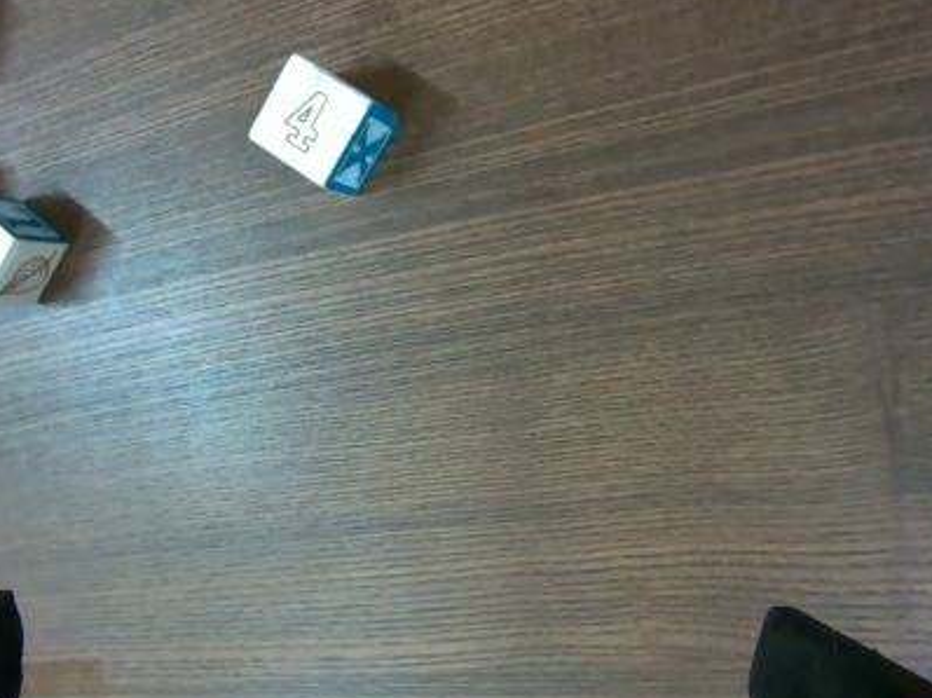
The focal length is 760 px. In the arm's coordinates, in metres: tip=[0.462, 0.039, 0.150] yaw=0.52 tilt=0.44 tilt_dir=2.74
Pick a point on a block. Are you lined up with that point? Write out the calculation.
Block: at (324, 127)
Going straight down, the gripper lands at: (523, 431)
Gap right in the image ≈ -0.058 m
Gap up in the image ≈ 0.094 m
Image right, in the arm's axes = (cos(yaw), sin(yaw)) = (cos(0.52), sin(0.52)) = (0.868, 0.497)
Image up, in the arm's axes = (-sin(yaw), cos(yaw)) = (-0.497, 0.868)
Move = gap right × image right + gap up × image up = -0.058 × (0.868, 0.497) + 0.094 × (-0.497, 0.868) = (-0.097, 0.053) m
New position = tip + move = (0.462, 0.039) + (-0.097, 0.053) = (0.365, 0.092) m
Distance to move = √((-0.097)² + 0.053²) = 0.111 m
Lined up (within 0.02 m)? 0.111 ≥ 0.02, so no
